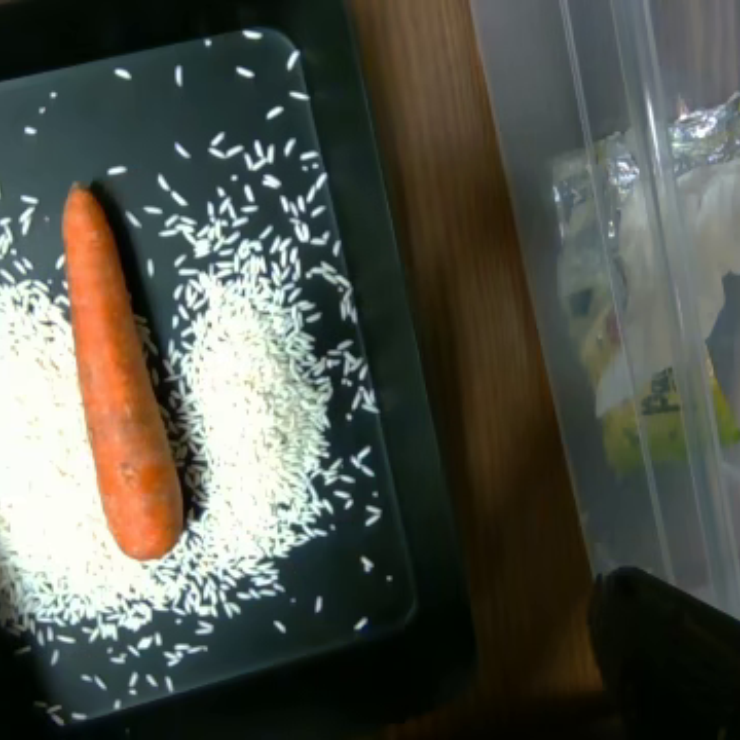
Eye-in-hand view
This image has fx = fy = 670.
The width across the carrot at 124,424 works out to 2.4 centimetres.
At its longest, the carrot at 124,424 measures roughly 13.3 centimetres.
